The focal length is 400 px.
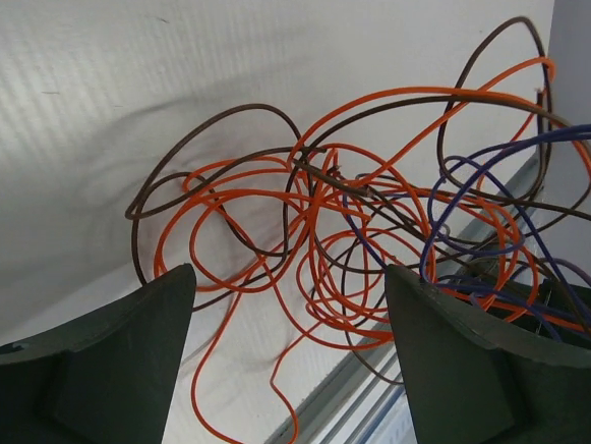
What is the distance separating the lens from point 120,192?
0.136 metres

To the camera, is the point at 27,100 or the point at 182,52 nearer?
the point at 27,100

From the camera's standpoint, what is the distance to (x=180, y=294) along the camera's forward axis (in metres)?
0.131

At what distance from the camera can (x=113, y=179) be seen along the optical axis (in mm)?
133

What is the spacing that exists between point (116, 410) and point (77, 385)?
0.064 feet

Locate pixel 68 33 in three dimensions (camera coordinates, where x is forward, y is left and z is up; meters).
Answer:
(0.116, 0.067, 0.056)

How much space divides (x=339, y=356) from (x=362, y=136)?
0.146m

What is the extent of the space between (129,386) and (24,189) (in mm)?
67

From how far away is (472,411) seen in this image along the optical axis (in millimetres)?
79

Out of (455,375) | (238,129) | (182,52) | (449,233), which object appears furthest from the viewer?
(449,233)

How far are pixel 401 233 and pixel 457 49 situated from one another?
0.472 ft

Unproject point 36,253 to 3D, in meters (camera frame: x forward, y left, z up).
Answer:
(0.120, 0.081, -0.010)

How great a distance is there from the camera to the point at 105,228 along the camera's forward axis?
134 mm

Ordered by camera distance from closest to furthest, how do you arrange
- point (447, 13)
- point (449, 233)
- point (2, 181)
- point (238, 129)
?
1. point (2, 181)
2. point (238, 129)
3. point (447, 13)
4. point (449, 233)

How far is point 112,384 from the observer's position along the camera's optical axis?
0.273 ft

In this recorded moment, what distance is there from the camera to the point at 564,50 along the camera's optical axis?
21.79 inches

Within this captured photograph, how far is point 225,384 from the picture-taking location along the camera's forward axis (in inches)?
7.59

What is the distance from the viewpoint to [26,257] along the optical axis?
0.118 metres

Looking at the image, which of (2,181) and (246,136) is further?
(246,136)

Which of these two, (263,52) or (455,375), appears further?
(263,52)

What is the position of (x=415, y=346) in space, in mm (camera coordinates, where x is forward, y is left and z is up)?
(116, -35, -37)

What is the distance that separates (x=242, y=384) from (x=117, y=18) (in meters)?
0.170

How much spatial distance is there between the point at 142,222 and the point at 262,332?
0.303 ft
